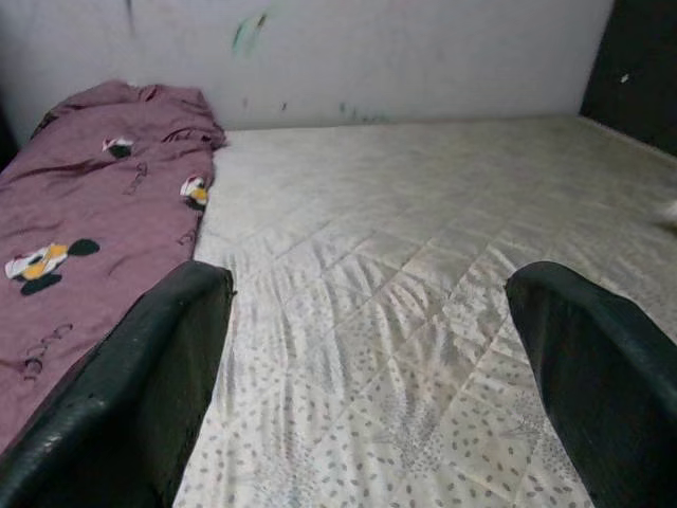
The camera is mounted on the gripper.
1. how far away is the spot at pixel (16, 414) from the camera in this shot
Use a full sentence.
The camera is separated from the spot at pixel (16, 414) by 47.4 centimeters.
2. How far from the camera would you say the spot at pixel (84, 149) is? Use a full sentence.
From the lens, the spot at pixel (84, 149) is about 101.5 centimeters away.
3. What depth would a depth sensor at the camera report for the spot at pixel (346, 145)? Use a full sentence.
In this image, the depth of the spot at pixel (346, 145) is roughly 123.0 centimeters.
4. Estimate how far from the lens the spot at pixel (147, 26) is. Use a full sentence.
The distance from the camera to the spot at pixel (147, 26) is 116.7 centimeters.
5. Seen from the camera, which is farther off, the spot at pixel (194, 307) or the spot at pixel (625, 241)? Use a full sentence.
Between the spot at pixel (194, 307) and the spot at pixel (625, 241), the object deeper in the scene is the spot at pixel (625, 241).
